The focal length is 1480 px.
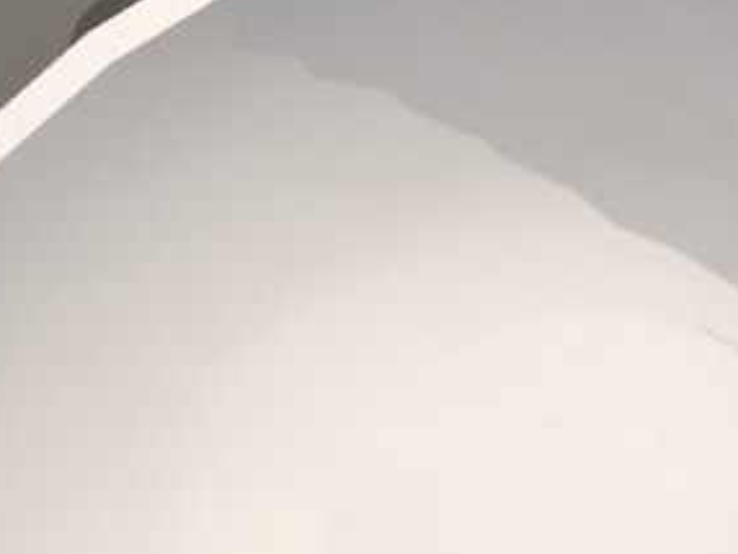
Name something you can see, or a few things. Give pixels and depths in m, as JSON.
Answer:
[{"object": "bowl", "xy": [558, 351], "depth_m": 0.165}]

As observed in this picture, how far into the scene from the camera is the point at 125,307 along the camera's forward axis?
0.492 ft

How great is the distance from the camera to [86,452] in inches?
6.13

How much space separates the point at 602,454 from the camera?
16.6cm

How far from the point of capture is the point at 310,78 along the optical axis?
5.45 inches

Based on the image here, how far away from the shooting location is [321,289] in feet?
0.53

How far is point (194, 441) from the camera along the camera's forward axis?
0.16 m

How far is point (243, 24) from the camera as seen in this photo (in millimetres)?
125
